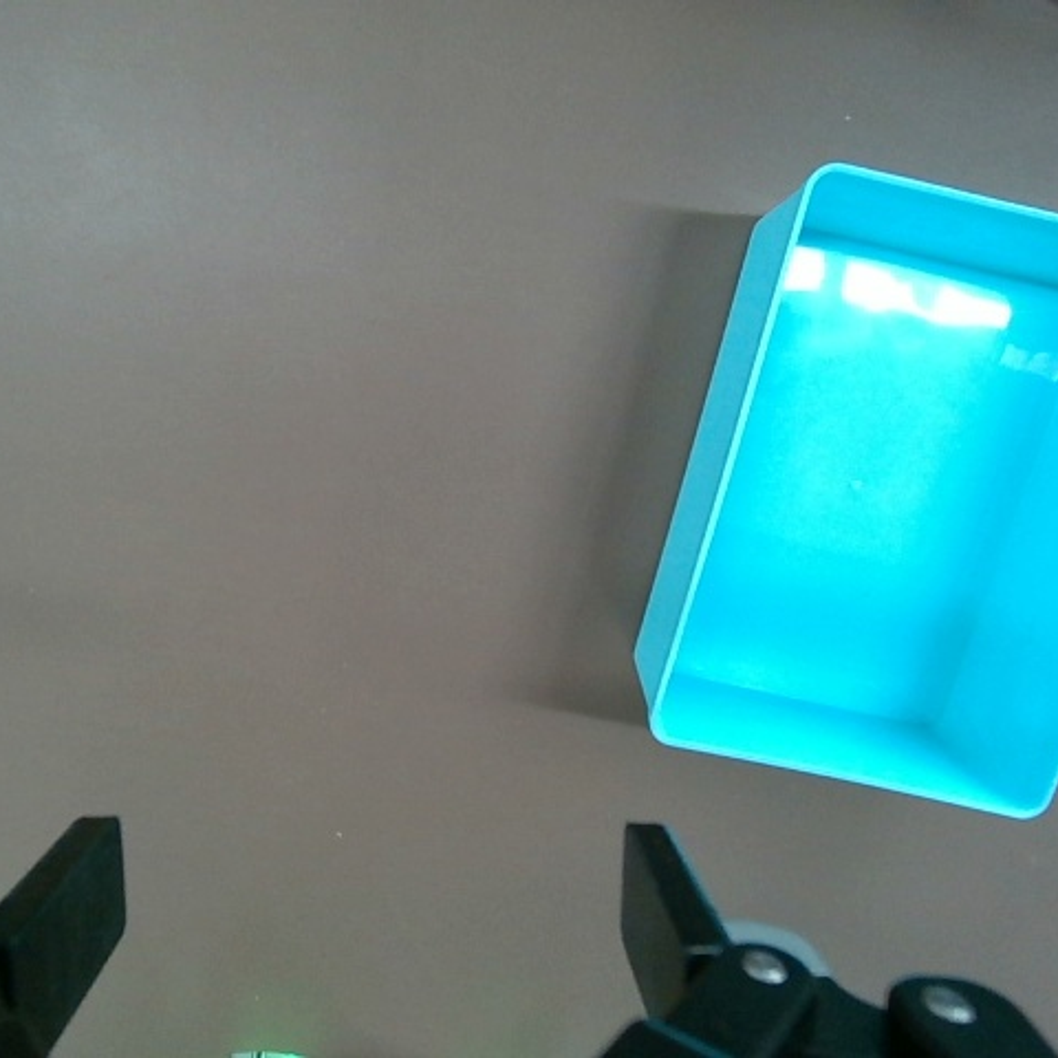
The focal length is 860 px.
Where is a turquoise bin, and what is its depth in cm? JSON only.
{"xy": [889, 605], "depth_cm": 56.9}
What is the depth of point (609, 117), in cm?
51.2
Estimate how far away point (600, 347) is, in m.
0.540
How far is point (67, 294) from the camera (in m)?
0.539
